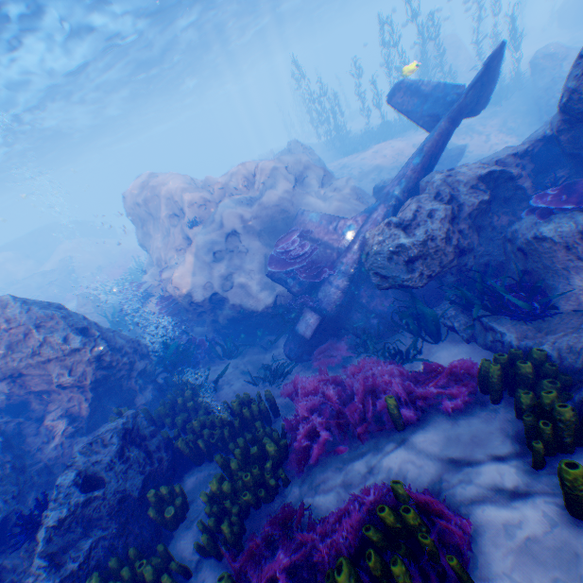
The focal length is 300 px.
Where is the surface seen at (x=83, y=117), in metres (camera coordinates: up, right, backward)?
(16.69, -19.98, -29.18)

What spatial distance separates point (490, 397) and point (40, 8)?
2030 centimetres

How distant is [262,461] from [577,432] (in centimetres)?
414

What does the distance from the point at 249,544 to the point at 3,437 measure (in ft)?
20.4

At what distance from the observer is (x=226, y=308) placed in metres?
10.8

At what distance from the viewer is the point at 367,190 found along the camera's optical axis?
16899 millimetres

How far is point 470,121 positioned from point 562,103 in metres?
16.1

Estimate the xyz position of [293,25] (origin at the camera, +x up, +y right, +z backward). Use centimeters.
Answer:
(3260, 23, -3744)

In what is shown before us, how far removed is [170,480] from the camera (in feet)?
18.1

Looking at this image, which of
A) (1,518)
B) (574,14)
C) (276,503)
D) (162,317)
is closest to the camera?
(276,503)

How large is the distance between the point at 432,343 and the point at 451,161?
1230cm

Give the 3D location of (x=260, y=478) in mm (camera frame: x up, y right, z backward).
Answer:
(-2860, -476, -4592)

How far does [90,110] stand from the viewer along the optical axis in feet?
92.0

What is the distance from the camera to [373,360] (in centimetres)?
649

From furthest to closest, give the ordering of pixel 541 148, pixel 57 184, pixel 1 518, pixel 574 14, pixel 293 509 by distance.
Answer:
pixel 57 184 → pixel 574 14 → pixel 541 148 → pixel 1 518 → pixel 293 509

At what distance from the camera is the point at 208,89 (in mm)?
48194

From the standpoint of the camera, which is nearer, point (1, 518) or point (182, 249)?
point (1, 518)

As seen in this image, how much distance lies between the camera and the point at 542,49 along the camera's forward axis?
58.7 ft

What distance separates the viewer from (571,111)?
18.3ft

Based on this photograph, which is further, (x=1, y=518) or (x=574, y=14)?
(x=574, y=14)

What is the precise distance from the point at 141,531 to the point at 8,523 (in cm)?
272

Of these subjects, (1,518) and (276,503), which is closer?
(276,503)

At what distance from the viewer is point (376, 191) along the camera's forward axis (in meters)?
12.7
